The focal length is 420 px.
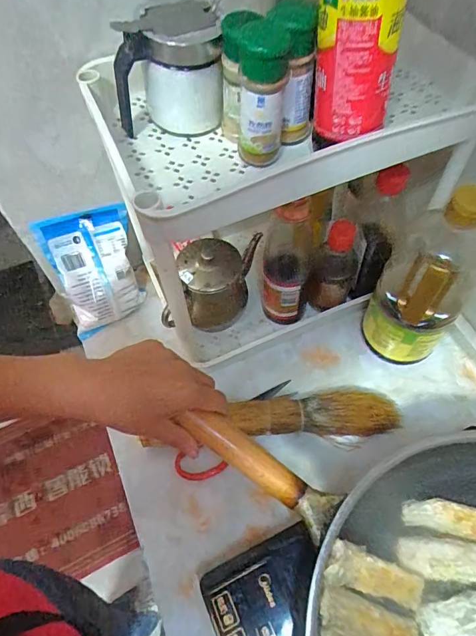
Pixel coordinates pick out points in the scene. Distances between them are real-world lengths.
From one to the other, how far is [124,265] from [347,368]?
338 mm

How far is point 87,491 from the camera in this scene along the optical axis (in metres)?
1.19

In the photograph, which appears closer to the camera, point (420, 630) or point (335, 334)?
point (420, 630)

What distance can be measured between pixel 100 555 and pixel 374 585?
3.151 feet

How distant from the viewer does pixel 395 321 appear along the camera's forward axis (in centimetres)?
48.5

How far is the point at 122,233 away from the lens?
0.58 metres

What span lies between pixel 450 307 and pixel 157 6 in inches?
15.86

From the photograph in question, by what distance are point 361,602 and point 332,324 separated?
33.5 cm

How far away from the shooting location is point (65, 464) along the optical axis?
1.23 metres

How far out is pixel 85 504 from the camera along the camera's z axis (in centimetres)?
117.2

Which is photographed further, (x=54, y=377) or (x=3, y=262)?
(x=3, y=262)

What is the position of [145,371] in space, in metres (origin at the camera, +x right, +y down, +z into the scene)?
(-0.073, 0.042, 0.336)

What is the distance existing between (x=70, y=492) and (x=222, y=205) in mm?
1137

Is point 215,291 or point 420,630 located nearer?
point 420,630

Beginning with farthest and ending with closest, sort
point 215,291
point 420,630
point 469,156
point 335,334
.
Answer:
point 335,334
point 215,291
point 469,156
point 420,630

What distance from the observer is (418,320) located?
0.46 m

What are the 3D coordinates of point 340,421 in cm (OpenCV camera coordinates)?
(12.1, 12.1, 49.1)

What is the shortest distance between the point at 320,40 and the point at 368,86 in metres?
0.05

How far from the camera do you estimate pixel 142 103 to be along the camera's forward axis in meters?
0.45

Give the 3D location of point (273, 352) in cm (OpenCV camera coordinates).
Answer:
(5.0, 4.8, 58.1)

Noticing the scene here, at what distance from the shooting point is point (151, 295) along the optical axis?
636 millimetres

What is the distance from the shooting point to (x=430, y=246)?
40.4 cm

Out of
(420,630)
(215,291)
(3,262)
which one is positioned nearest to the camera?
(420,630)
